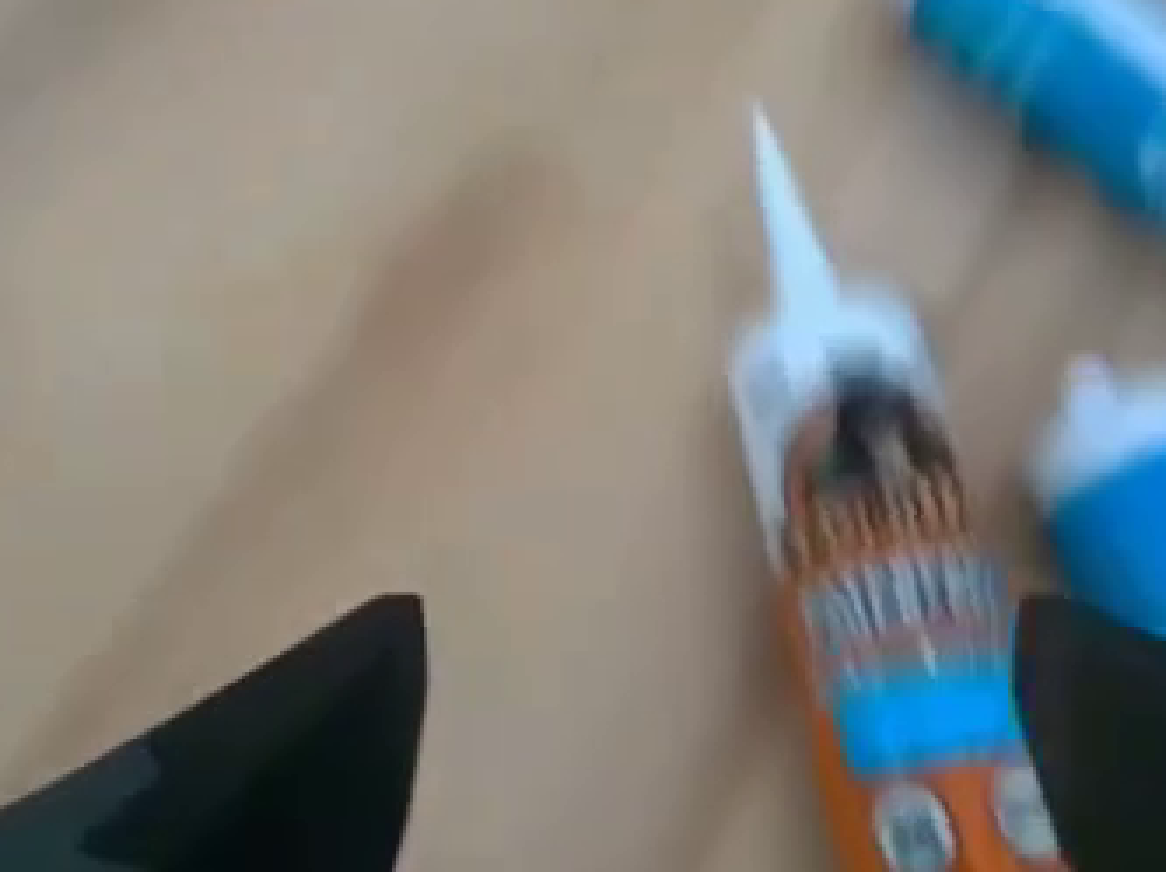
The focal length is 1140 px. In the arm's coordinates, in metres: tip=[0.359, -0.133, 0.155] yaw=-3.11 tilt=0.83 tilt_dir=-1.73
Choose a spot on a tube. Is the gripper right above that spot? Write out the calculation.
Tube: pixel (898, 723)
Where the gripper would land: (526, 861)
Gap right in the image ≈ 0.071 m
Gap up in the image ≈ 0.023 m
Image right, in the arm's axes = (cos(yaw), sin(yaw)) = (cos(-3.11), sin(-3.11)) = (-1.000, -0.032)
Image up, in the arm's axes = (-sin(yaw), cos(yaw)) = (0.032, -1.000)
Move = gap right × image right + gap up × image up = 0.071 × (-1.000, -0.032) + 0.023 × (0.032, -1.000) = (-0.070, -0.025) m
Goal = tip + move = (0.359, -0.133) + (-0.070, -0.025) = (0.289, -0.158) m
Length of the move = √((-0.070)² + (-0.025)²) = 0.074 m
Lined up (within 0.02 m)? 0.074 ≥ 0.02, so no
